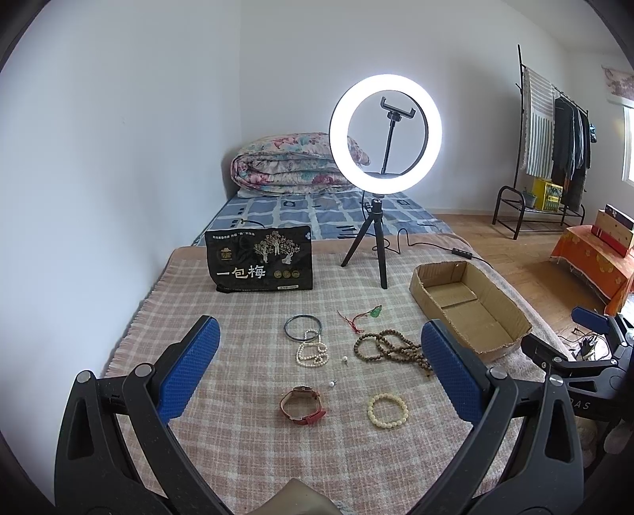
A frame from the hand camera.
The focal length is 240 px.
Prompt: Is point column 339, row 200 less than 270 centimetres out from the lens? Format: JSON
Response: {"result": true}

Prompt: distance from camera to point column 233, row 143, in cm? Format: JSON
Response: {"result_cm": 135.1}

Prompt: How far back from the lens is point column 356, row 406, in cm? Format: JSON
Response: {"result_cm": 29.9}

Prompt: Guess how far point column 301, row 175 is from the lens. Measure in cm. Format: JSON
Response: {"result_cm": 127.7}

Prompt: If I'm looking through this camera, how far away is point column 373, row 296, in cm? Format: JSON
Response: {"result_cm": 53.1}

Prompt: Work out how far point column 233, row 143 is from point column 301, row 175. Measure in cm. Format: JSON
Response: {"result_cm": 51.3}

